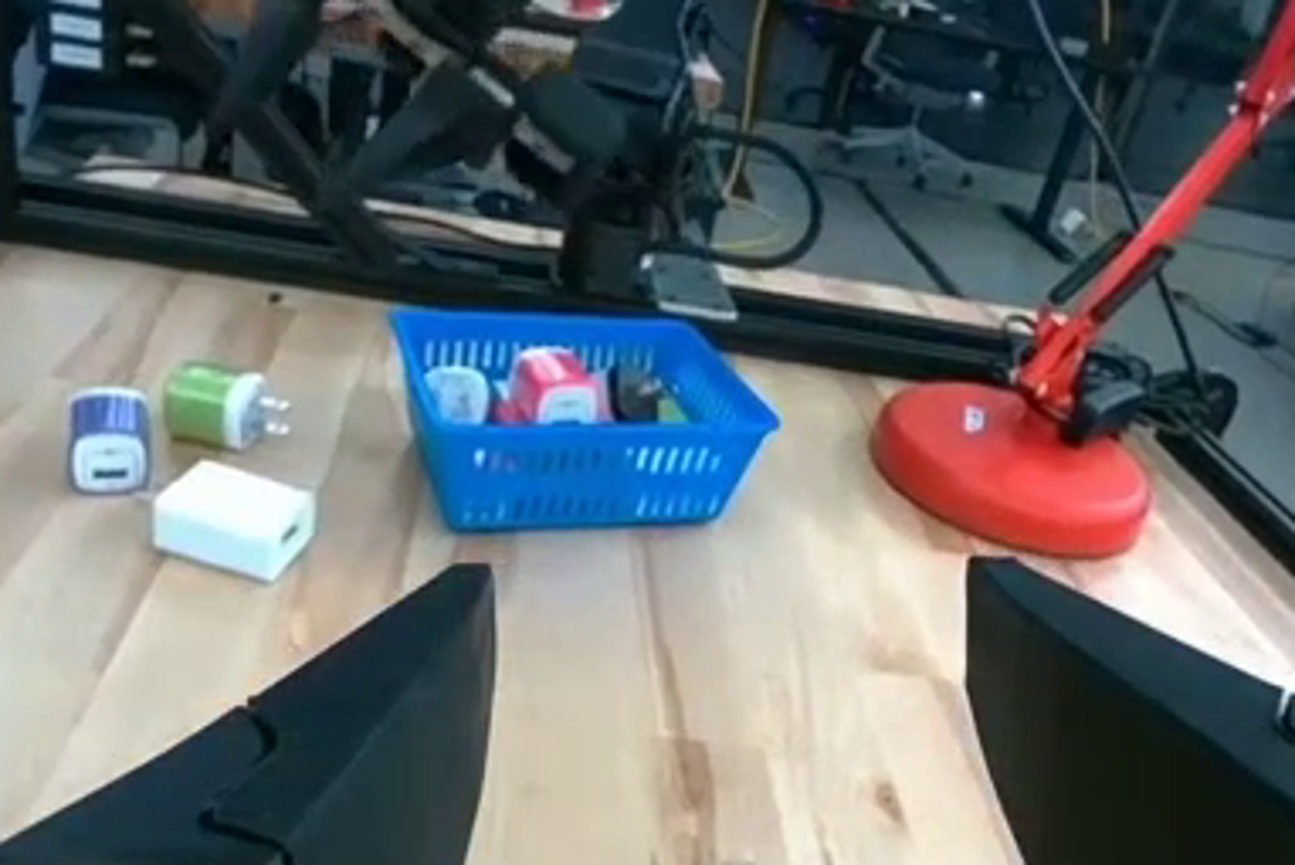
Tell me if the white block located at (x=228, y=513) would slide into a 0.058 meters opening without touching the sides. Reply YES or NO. YES
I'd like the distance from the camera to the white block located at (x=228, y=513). 404 millimeters
